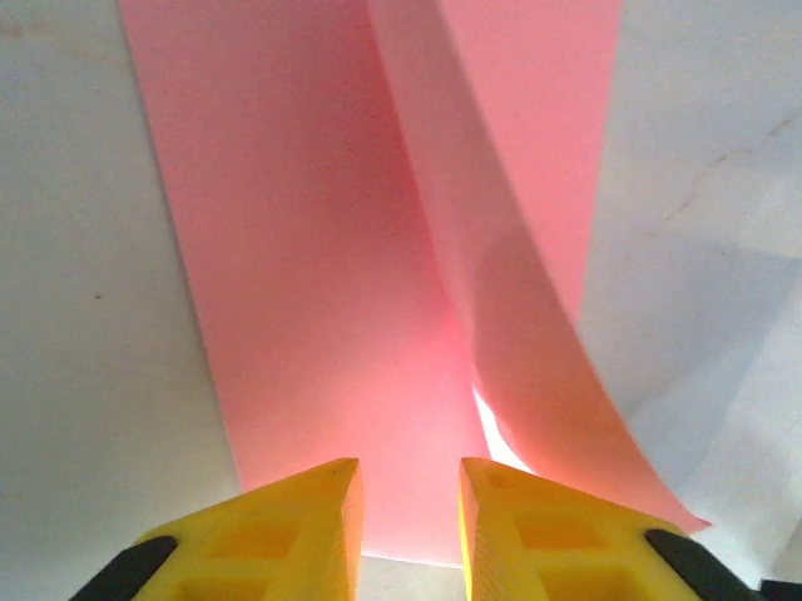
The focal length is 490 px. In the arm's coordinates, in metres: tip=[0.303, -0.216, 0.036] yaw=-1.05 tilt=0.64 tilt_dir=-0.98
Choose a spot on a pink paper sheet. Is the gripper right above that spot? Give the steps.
Pink paper sheet: at (343, 351)
Spot straight below the gripper: (357, 432)
Error right in the picture ≈ -0.002 m
Error up in the picture ≈ 0.022 m
Picture right, in the arm's axes = (cos(yaw), sin(yaw)) = (cos(-1.05), sin(-1.05)) = (0.498, -0.867)
Picture up, in the arm's axes = (-sin(yaw), cos(yaw)) = (0.867, 0.498)
Move = error right × picture right + error up × picture up = -0.002 × (0.498, -0.867) + 0.022 × (0.867, 0.498) = (0.018, 0.013) m
Target = tip + move = (0.303, -0.216) + (0.018, 0.013) = (0.321, -0.203) m
Length of the move = √(0.018² + 0.013²) = 0.022 m
Lined up (within 0.02 m)? 0.022 ≥ 0.02, so no
